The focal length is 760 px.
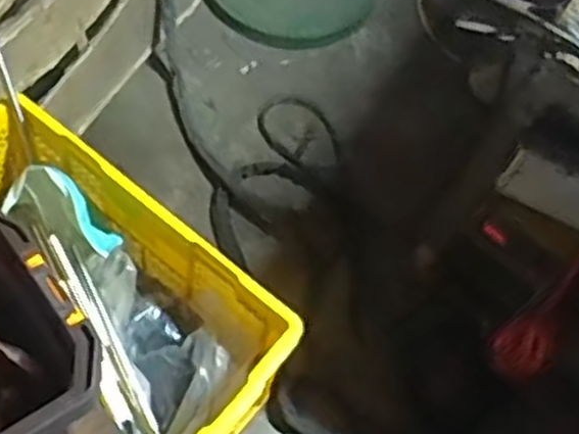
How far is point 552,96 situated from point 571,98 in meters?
0.020

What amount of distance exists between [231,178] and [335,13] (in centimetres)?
57.1

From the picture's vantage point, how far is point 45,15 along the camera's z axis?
135.8 centimetres

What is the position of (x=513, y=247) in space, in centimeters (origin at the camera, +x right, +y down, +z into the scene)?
(33.8, 4.8, 121.2)

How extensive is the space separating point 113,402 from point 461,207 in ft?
2.051

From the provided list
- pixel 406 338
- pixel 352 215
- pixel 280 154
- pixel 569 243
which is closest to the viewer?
pixel 569 243

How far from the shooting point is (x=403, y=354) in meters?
1.431

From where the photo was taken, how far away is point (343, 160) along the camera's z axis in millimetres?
1731

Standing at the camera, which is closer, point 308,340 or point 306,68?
point 308,340

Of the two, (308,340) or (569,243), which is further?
(308,340)

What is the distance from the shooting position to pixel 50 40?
55.17 inches

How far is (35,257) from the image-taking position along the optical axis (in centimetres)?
49.3

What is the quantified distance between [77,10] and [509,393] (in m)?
1.068

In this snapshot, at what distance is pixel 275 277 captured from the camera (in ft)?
4.954

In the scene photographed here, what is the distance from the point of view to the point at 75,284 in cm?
121.7

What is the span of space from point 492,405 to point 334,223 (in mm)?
454

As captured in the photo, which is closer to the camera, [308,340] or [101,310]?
[101,310]

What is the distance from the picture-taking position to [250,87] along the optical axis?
1784 millimetres

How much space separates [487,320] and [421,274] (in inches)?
5.10

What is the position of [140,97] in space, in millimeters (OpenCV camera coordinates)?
(-337, -269, 1708)

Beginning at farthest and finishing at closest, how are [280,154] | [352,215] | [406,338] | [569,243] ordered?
1. [280,154]
2. [352,215]
3. [406,338]
4. [569,243]

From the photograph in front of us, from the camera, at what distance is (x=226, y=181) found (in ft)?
5.314

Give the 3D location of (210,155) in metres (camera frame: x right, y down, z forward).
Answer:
(-0.170, -0.131, 1.633)
